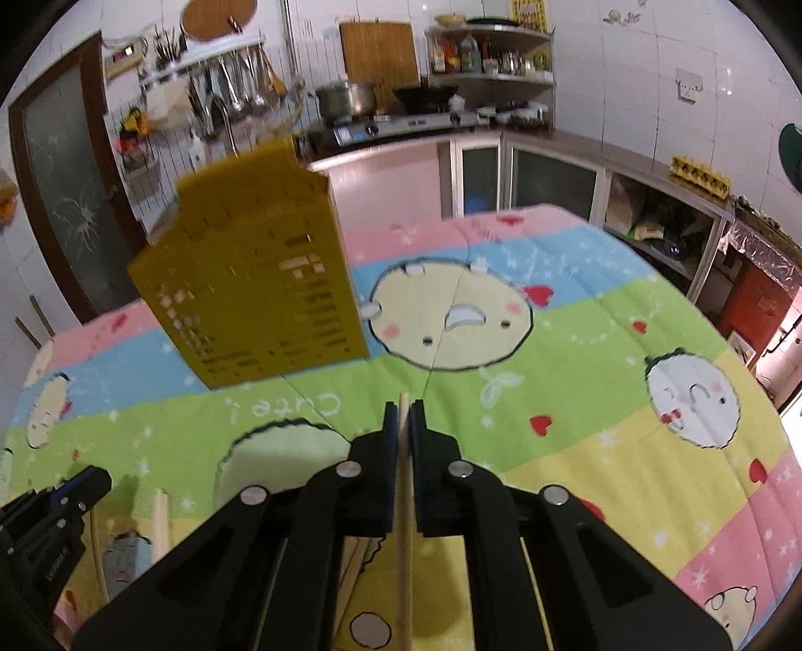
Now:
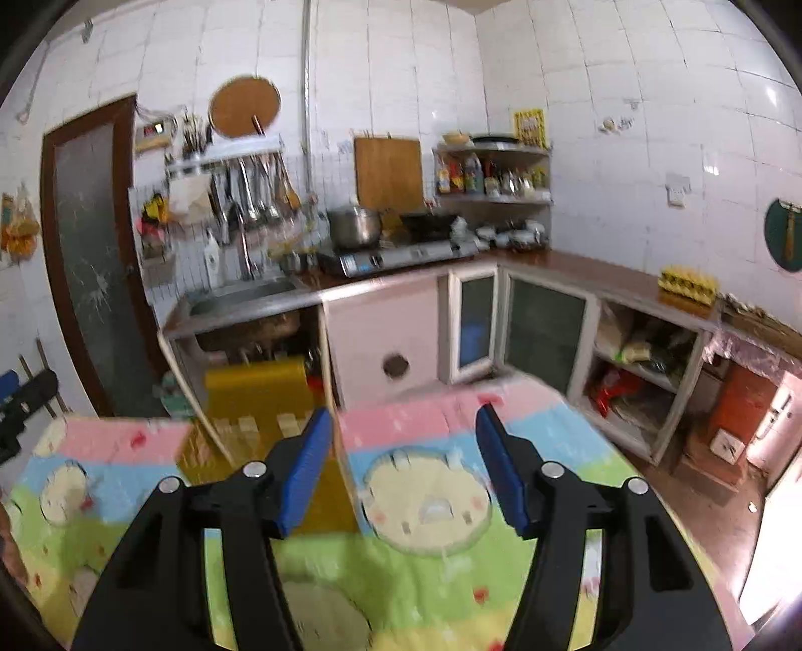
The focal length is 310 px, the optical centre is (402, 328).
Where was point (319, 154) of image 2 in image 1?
[303, 42]
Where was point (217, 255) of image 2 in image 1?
[202, 152]
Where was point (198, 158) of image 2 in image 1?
[173, 66]
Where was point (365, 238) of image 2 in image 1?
[357, 110]
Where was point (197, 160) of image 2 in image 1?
[172, 68]
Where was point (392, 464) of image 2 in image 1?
[402, 271]
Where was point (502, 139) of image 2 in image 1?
[499, 22]
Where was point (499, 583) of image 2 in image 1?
[564, 405]
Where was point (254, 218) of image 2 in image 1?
[239, 109]
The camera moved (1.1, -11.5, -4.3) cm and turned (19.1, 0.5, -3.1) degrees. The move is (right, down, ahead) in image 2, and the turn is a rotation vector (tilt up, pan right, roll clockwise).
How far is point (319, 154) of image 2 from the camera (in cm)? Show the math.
Match in image 1: (303, 42)
Lens distortion: too large to triangulate
Depth ≈ 137.7 cm
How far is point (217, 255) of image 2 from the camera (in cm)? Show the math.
Match in image 1: (202, 152)
Lens distortion: too large to triangulate
Depth ≈ 122.7 cm
